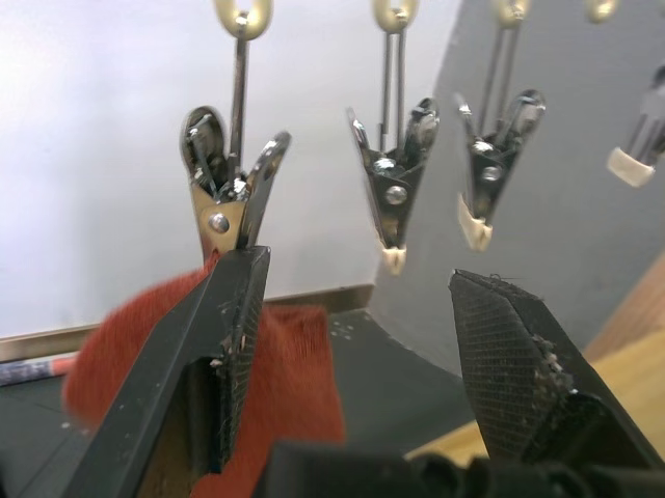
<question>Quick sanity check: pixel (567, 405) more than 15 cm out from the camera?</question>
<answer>No.</answer>
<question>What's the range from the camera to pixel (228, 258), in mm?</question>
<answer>Looks like 87 mm.</answer>
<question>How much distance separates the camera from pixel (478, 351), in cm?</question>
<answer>8.8 cm.</answer>
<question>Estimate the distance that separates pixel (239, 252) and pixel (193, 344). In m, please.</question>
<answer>~0.030 m</answer>
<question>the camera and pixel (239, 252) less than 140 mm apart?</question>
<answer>Yes.</answer>
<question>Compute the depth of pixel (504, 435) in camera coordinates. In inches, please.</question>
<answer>It's about 3.0 in away.</answer>
